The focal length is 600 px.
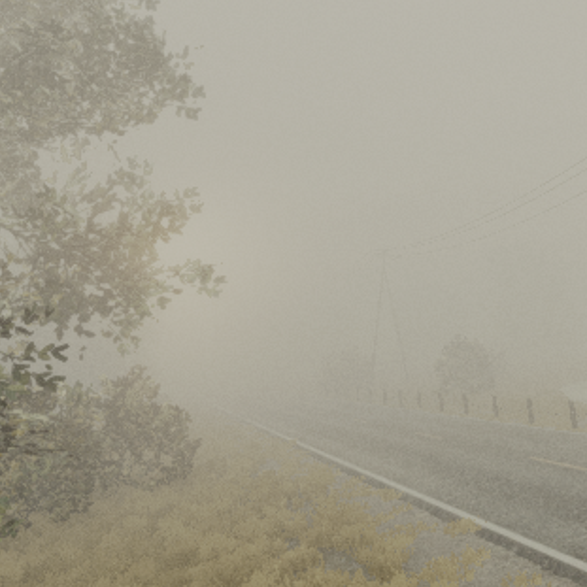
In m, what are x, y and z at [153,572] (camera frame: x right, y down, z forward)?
(-2.12, 4.53, 10.84)

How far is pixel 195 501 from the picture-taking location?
15.9 m

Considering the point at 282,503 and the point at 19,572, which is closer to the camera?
the point at 19,572

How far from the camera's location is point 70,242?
14362 mm

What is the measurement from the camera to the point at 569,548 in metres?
9.04

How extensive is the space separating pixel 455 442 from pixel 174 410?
29.1 feet

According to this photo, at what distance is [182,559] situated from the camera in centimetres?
1199

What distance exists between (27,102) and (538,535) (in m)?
11.5

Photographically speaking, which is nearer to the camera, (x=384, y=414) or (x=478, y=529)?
(x=478, y=529)

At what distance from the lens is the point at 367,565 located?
389 inches

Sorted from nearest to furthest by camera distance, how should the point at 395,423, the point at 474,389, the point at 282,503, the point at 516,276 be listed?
the point at 282,503 → the point at 395,423 → the point at 474,389 → the point at 516,276

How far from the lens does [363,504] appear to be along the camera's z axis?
565 inches

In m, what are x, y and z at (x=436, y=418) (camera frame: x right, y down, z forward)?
(6.52, 5.53, 26.46)

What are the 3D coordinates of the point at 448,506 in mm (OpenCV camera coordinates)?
(3304, 4441, 12478)

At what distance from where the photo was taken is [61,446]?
15146mm

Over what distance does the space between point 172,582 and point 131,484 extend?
1009 centimetres

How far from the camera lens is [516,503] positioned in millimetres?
11731

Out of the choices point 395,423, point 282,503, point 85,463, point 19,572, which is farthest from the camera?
point 395,423

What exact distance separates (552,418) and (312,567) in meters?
15.2
